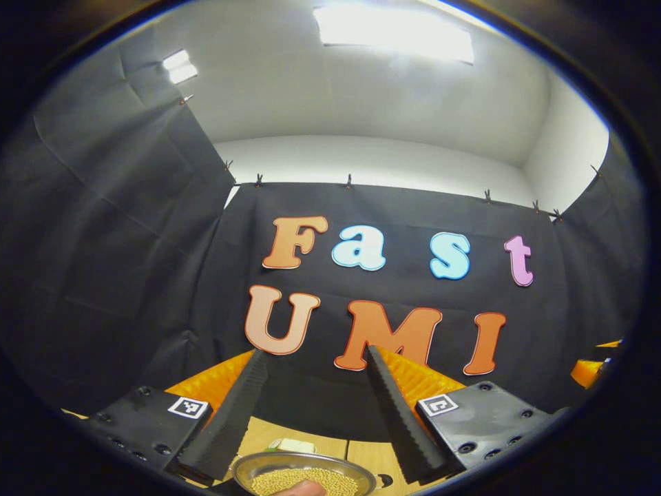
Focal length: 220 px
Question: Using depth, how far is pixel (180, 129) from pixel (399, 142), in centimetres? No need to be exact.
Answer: roughly 212 cm

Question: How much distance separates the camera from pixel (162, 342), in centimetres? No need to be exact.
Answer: Its depth is about 53 cm.

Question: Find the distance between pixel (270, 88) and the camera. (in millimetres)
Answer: Somewhere near 1627 mm.

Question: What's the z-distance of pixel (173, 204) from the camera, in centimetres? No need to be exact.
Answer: Estimated at 68 cm.

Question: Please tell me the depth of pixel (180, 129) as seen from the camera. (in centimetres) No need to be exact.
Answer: Maybe 65 cm.

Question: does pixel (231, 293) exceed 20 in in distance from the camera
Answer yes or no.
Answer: Yes.

